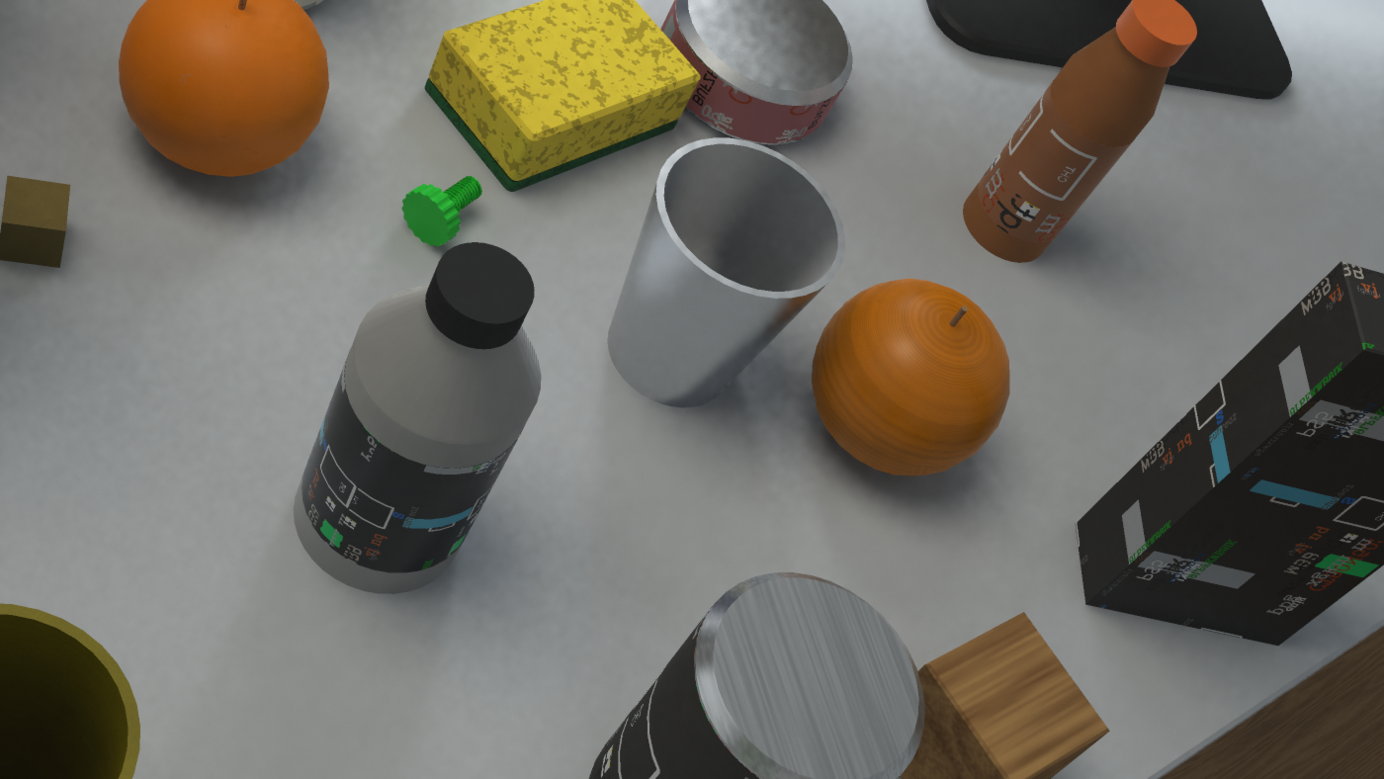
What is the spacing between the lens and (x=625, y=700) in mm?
652

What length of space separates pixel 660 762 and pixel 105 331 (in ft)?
0.842

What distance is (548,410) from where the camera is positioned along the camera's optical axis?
0.711 m

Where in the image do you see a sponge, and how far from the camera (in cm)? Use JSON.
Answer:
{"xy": [559, 85], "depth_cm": 76.2}

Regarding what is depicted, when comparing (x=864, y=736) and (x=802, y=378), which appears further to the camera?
(x=802, y=378)

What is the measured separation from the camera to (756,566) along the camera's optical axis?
70.5 cm

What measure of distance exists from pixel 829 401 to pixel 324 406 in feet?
0.626

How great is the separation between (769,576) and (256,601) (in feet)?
0.581

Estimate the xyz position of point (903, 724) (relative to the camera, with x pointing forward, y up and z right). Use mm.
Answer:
(553, -99, 62)

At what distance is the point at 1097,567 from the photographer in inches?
29.50

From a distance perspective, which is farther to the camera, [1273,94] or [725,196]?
[1273,94]

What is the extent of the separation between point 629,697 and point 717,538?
0.080m

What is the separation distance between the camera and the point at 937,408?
2.305 ft

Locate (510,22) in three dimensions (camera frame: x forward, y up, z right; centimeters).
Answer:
(77.3, 15.1, -7.5)

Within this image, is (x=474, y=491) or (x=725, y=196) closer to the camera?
(x=474, y=491)

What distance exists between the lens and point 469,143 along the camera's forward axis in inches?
30.41

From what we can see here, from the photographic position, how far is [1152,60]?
2.502 feet

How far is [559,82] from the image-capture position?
0.763 metres
